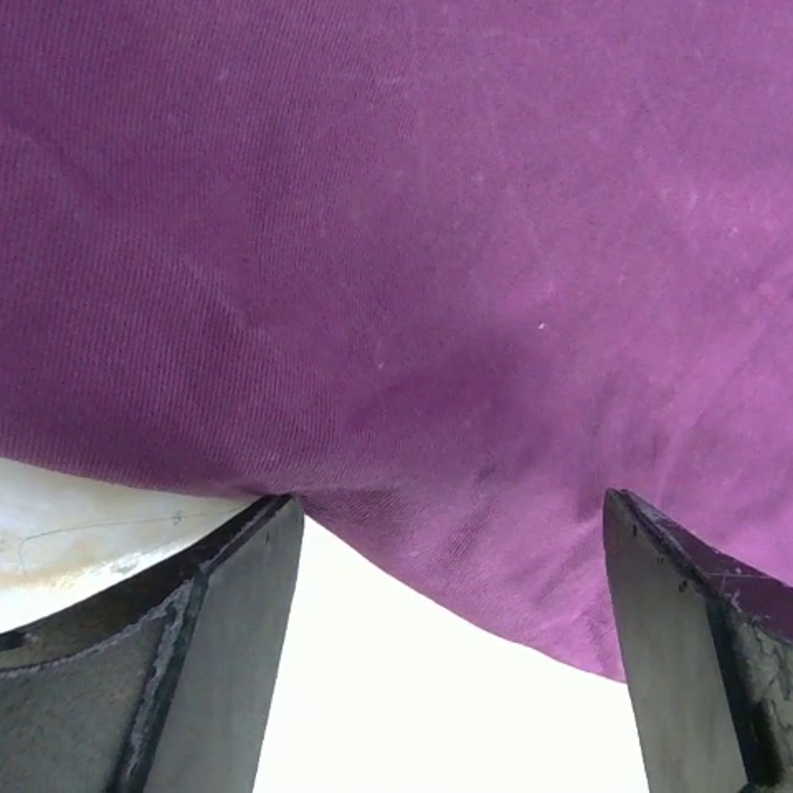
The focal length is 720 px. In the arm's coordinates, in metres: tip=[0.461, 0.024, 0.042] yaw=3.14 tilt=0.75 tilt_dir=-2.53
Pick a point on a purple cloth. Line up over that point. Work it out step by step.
Purple cloth: pixel (441, 265)
Where the gripper would land: (413, 464)
Error right in the picture: about 0.011 m
Error up in the picture: about 0.043 m
Picture right, in the arm's axes = (cos(yaw), sin(yaw)) = (cos(3.14), sin(3.14)) = (-1.000, 0.002)
Picture up, in the arm's axes = (-sin(yaw), cos(yaw)) = (-0.002, -1.000)
Move = error right * picture right + error up * picture up = 0.011 * (-1.000, 0.002) + 0.043 * (-0.002, -1.000) = (-0.011, -0.043) m
Goal = tip + move = (0.461, 0.024) + (-0.011, -0.043) = (0.450, -0.019) m
Distance to move = sqrt((-0.011)^2 + (-0.043)^2) = 0.044 m
Lined up to begin with (within 0.02 m)? 0.044 >= 0.02, so no
